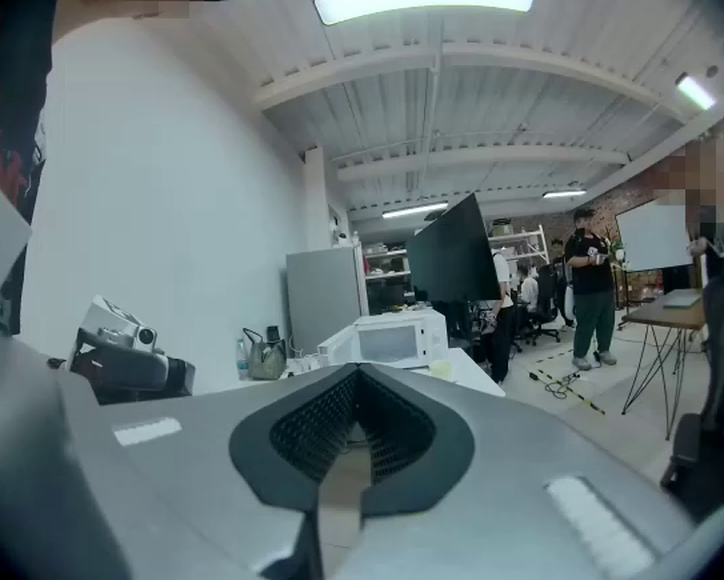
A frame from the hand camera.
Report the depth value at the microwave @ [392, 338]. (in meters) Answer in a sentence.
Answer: The depth of the microwave @ [392, 338] is 1.012 meters.
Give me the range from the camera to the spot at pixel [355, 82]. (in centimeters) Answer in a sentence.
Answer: In camera coordinates, the spot at pixel [355, 82] has a depth of 122.8 centimeters.
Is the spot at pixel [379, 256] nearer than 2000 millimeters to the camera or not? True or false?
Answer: false
